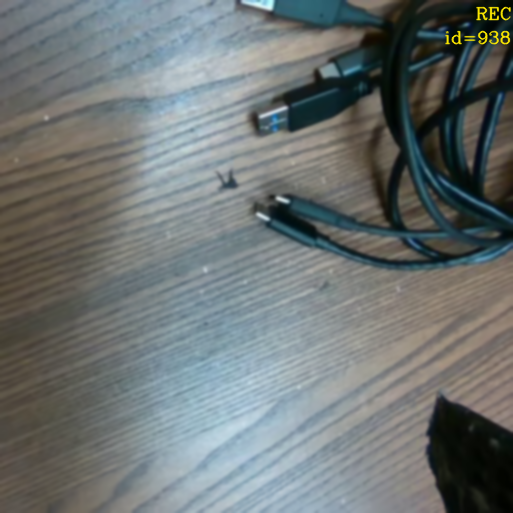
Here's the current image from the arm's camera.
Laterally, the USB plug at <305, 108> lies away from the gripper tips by 0.04 m to the right.
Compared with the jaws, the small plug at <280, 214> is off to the right.
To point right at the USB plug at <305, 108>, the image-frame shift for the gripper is up.
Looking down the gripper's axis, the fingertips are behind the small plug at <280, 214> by 0.11 m.
